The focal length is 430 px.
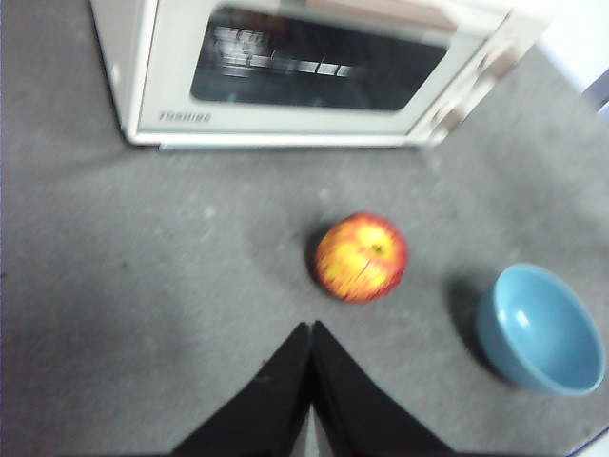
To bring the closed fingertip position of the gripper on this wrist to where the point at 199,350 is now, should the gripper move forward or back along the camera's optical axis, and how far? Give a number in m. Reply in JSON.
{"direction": "forward", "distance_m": 0.189}

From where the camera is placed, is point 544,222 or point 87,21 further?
point 544,222

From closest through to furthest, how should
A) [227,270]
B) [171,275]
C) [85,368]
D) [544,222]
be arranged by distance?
[85,368] < [171,275] < [227,270] < [544,222]

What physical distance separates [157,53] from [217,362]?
21.9 cm

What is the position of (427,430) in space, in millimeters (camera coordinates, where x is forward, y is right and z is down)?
(68, 18, 32)

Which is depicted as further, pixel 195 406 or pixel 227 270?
pixel 227 270

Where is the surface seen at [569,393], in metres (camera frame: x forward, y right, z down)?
(0.355, 0.211, 0.135)

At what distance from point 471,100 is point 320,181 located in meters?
0.191

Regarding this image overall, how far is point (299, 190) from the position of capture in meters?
0.441

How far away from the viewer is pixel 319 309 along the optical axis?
0.372 m

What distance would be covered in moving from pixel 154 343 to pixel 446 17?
32.1cm

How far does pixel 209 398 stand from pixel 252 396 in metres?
0.238

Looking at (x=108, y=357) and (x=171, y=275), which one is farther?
(x=171, y=275)

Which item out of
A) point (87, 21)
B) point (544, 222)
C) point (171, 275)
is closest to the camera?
point (171, 275)

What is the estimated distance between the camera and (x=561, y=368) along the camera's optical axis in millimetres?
407

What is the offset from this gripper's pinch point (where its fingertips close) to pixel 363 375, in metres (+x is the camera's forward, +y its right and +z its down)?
(-0.037, 0.009, -0.001)

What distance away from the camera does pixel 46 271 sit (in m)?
0.298

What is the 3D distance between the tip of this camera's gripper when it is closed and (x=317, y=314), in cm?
24.9

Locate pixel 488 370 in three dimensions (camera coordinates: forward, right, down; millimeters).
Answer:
(414, 168, 135)

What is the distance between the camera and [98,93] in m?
0.402

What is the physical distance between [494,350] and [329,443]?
34.1 cm

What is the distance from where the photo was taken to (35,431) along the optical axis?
24.9 centimetres

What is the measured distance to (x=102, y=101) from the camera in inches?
15.71

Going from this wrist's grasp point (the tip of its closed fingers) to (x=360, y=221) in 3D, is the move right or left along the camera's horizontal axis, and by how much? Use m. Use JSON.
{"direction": "right", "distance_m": 0.039}

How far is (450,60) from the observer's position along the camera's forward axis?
0.419 meters

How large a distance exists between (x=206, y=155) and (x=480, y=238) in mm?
331

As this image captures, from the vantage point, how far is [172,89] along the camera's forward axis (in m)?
0.327
